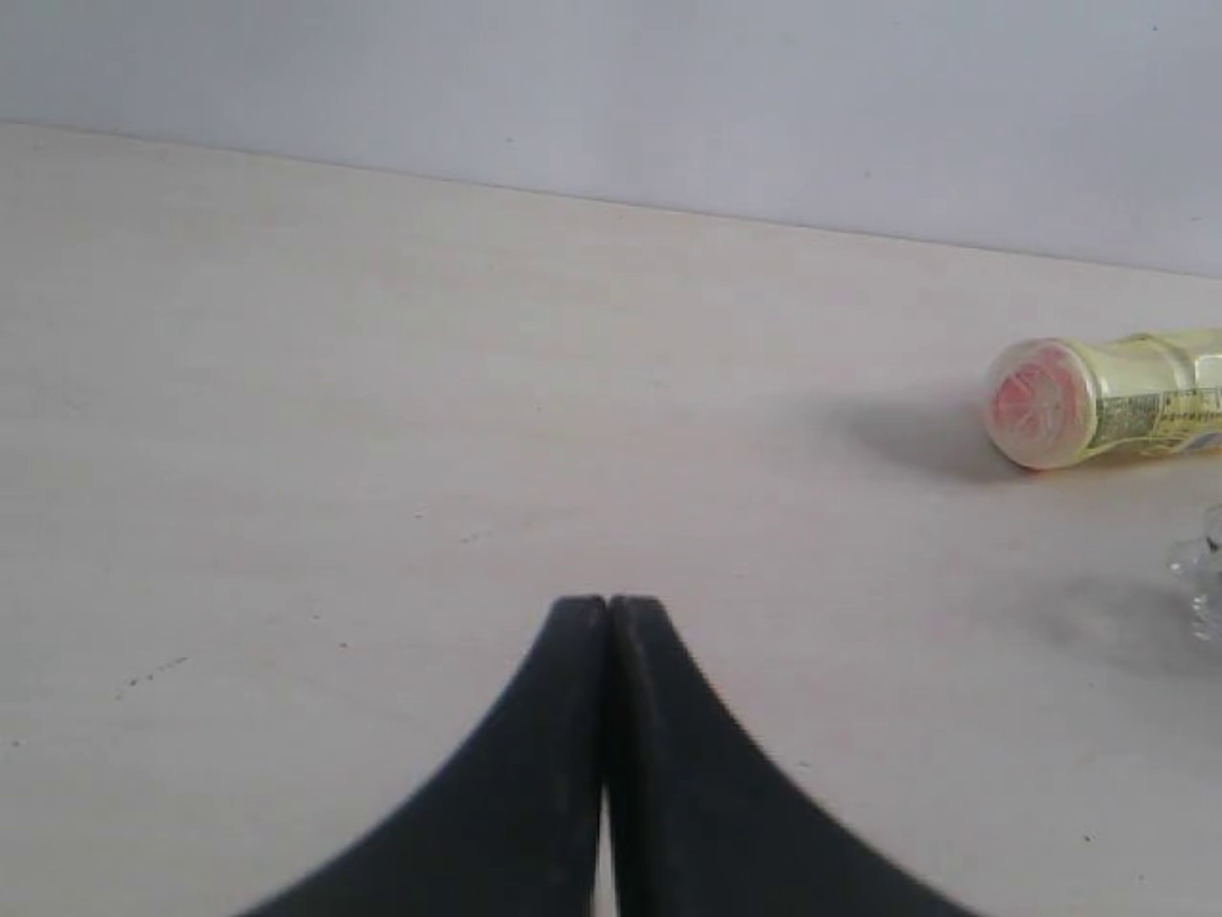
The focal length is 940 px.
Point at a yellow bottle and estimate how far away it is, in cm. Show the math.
Pixel: (1108, 400)
Edge pixels: (1100, 343), (1107, 453)
Size in pixels = √((1107 − 1100)² + (453 − 343)²) = 110 px
Actual size ≈ 5.2 cm
Depth = focal length × actual size / size in pixels = 940 × 5.2 / 110 = 44.4 cm
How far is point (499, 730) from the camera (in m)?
0.084
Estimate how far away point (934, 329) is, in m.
0.574
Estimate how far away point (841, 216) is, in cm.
68.0
